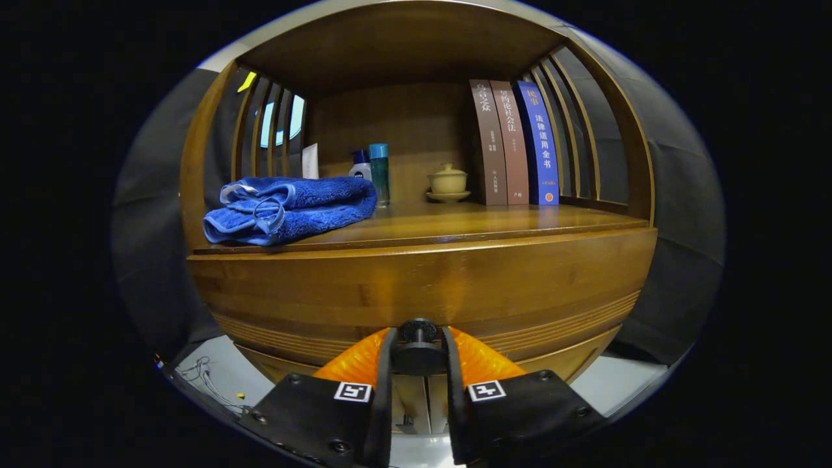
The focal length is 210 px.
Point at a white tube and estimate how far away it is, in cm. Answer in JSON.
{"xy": [311, 161], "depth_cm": 36.8}
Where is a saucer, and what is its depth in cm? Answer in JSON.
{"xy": [448, 197], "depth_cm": 38.5}
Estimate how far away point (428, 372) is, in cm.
10.2
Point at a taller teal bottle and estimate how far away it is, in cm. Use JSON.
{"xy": [379, 174], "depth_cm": 38.4}
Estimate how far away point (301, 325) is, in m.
0.13
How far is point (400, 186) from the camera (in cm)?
46.5
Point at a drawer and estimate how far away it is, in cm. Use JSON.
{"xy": [422, 286], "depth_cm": 12.4}
